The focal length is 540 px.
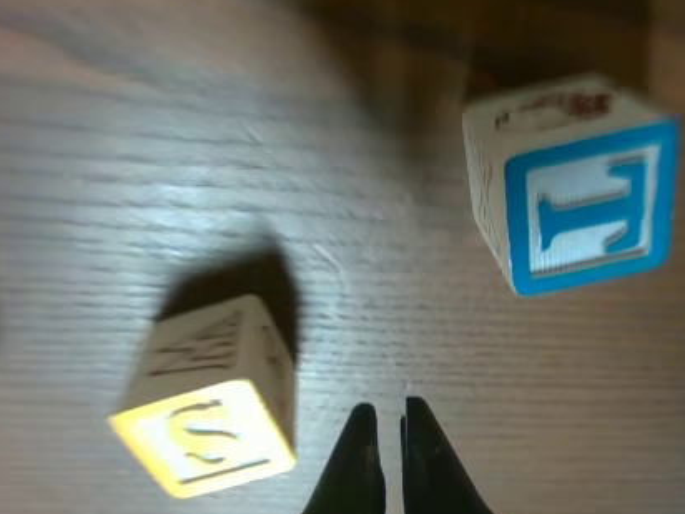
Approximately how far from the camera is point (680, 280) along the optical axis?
5.49 inches

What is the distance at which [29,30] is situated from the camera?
0.343 ft

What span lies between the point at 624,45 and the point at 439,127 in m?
0.042

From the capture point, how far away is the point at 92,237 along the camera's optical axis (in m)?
0.127

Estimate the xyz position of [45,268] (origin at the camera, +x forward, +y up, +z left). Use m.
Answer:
(0.131, -0.003, 0.069)

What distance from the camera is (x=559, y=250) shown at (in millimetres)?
98

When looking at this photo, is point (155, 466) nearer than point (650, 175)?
No

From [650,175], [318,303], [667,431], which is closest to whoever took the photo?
[650,175]

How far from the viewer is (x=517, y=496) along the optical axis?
0.604 ft

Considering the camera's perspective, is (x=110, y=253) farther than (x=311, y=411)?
No

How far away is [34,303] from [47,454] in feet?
0.181

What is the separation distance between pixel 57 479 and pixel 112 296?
7.3 centimetres

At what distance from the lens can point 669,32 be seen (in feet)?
0.351

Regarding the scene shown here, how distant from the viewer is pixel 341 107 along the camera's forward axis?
0.114 meters

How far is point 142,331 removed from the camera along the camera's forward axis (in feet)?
0.464

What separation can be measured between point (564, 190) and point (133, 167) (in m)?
0.088

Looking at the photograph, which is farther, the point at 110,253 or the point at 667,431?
the point at 667,431

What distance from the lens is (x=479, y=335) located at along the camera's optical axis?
146mm

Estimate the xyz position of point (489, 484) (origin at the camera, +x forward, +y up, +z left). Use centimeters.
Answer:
(18.0, -7.7, -5.0)

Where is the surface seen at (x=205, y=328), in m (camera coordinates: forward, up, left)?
(0.130, -0.017, 0.032)

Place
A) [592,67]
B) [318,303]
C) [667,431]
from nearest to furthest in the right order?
[592,67] < [318,303] < [667,431]

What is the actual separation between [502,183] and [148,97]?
0.072 meters

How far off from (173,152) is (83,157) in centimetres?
1.9
